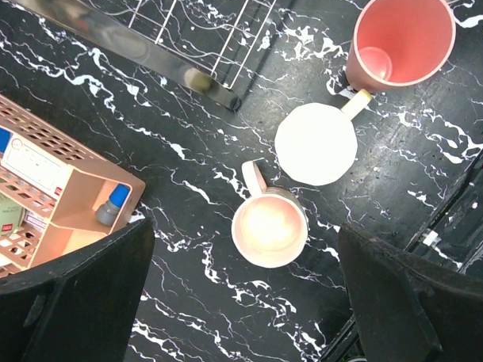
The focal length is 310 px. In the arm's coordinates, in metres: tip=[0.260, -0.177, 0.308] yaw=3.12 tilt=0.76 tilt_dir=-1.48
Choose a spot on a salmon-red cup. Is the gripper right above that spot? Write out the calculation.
Salmon-red cup: at (404, 34)
Going straight down, the gripper lands at: (268, 176)
Error right in the picture: about 0.148 m
Error up in the picture: about 0.163 m
Picture right, in the arm's axes = (cos(yaw), sin(yaw)) = (cos(3.12), sin(3.12)) = (-1.000, 0.022)
Picture up, in the arm's axes = (-sin(yaw), cos(yaw)) = (-0.022, -1.000)
Move = error right * picture right + error up * picture up = 0.148 * (-1.000, 0.022) + 0.163 * (-0.022, -1.000) = (-0.152, -0.160) m
Target = tip + move = (0.260, -0.177) + (-0.152, -0.160) = (0.108, -0.337) m
Distance to move = sqrt((-0.152)^2 + (-0.160)^2) = 0.221 m
Lined up (within 0.02 m)? 0.221 >= 0.02, so no
